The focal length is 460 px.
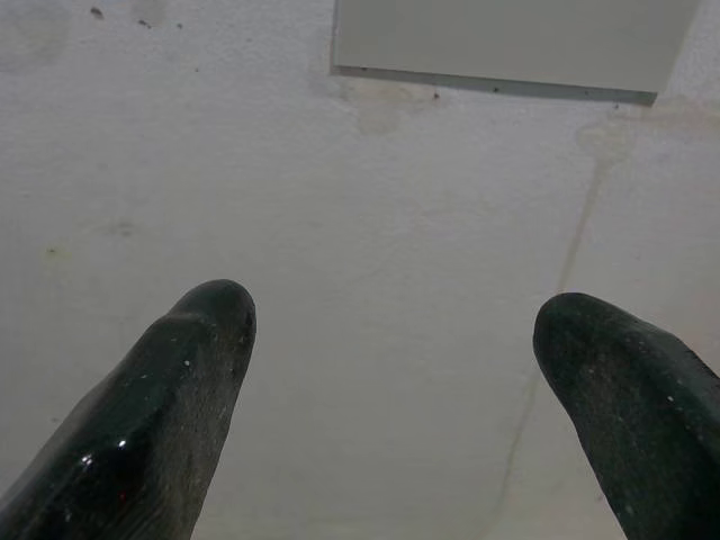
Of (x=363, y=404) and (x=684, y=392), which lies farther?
(x=363, y=404)

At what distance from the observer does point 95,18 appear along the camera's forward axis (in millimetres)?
352

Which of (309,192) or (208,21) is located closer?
(208,21)

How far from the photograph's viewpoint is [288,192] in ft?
1.417

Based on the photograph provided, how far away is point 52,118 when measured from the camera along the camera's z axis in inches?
15.14

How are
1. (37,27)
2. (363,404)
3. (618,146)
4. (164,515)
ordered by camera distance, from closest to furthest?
(164,515), (37,27), (618,146), (363,404)

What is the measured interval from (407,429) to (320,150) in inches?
15.17

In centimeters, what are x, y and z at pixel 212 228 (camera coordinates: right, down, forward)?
(-15.0, -4.1, 44.4)

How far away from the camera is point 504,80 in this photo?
394mm

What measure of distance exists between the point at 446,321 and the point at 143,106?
0.370m

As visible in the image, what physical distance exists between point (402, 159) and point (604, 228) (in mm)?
233

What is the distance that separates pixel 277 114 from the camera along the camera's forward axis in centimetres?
39.6

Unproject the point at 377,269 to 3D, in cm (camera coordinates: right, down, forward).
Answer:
(1.2, -0.1, 48.0)

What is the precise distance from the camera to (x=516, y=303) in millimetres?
518

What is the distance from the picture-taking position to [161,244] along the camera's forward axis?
44.8 cm

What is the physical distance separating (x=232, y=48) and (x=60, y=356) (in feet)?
1.257

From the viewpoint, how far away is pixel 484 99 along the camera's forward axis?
401mm

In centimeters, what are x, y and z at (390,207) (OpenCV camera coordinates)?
(2.5, -6.2, 44.7)

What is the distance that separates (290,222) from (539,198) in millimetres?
248

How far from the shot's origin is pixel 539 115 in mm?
412

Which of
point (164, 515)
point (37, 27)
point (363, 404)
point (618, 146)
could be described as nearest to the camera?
point (164, 515)

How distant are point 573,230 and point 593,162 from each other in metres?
0.072
